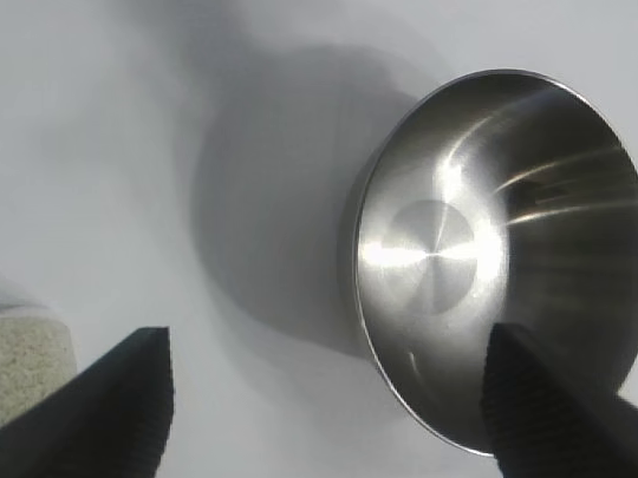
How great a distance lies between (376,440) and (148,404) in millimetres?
319

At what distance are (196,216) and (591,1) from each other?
34.9 cm

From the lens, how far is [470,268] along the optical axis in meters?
0.401

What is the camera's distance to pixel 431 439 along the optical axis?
1.373 feet

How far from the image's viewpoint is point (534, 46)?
1.464 feet

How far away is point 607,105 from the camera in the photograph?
1.534 feet

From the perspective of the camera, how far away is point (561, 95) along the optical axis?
0.331m

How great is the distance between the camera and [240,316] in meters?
0.370

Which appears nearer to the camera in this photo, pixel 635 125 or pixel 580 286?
pixel 580 286

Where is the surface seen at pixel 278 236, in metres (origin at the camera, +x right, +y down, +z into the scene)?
(-0.025, -0.002, 0.379)

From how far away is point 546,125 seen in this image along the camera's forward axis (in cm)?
35.2

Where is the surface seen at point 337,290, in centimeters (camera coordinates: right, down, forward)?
(1.2, 3.4, 39.5)

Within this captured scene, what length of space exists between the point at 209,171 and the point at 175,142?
0.085 feet

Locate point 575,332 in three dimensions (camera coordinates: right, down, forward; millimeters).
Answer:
(157, 57, 371)

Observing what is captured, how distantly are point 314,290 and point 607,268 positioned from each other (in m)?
0.177

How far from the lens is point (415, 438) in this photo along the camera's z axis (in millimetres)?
414

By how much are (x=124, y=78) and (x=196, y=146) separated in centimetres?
5.5

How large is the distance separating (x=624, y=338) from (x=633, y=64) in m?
0.247

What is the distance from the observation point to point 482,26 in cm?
43.4
